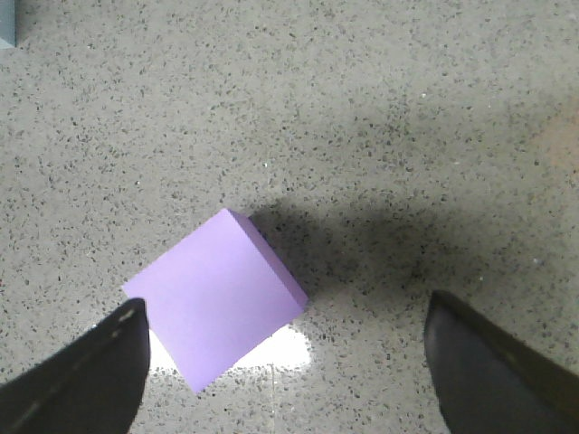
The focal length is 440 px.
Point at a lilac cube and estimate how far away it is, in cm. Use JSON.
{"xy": [220, 291], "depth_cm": 19.9}
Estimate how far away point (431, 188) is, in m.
0.257
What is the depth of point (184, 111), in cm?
27.4
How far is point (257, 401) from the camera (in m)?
0.252
